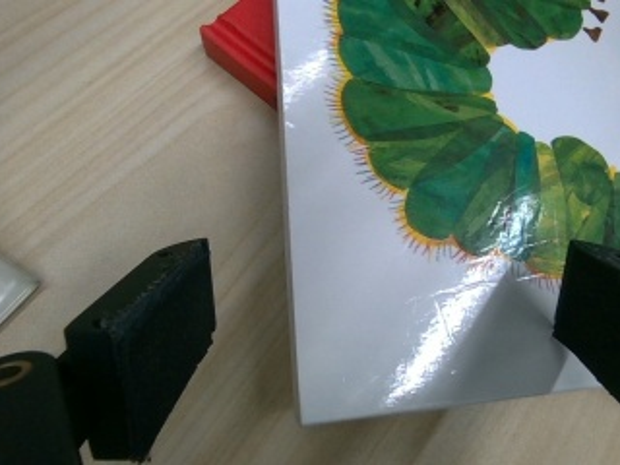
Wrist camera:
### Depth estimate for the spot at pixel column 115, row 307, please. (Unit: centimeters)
6.5 cm.

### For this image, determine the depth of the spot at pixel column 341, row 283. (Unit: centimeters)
9.4 cm.

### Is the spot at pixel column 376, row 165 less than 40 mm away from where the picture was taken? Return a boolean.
False

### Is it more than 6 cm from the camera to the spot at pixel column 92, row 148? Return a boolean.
True

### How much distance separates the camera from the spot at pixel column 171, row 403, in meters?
0.075 m.

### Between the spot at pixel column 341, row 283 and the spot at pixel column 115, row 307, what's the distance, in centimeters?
4.6 cm.

